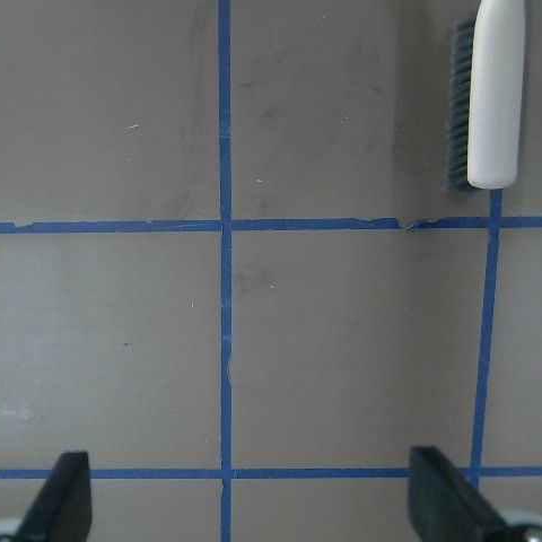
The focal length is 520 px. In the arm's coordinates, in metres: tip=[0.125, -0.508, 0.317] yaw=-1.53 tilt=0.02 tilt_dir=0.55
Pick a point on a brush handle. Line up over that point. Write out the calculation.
Brush handle: pixel (497, 57)
Where the gripper would land: (227, 305)
Error right in the image ≈ 0.203 m
Error up in the image ≈ 0.193 m
Image right, in the arm's axes = (cos(yaw), sin(yaw)) = (cos(-1.53), sin(-1.53)) = (0.041, -0.999)
Image up, in the arm's axes = (-sin(yaw), cos(yaw)) = (0.999, 0.041)
Move = error right * image right + error up * image up = 0.203 * (0.041, -0.999) + 0.193 * (0.999, 0.041) = (0.201, -0.195) m
Goal = tip + move = (0.125, -0.508) + (0.201, -0.195) = (0.326, -0.703) m
Distance to move = sqrt(0.201^2 + (-0.195)^2) = 0.280 m
Lined up already (within 0.02 m)? 0.280 >= 0.02, so no
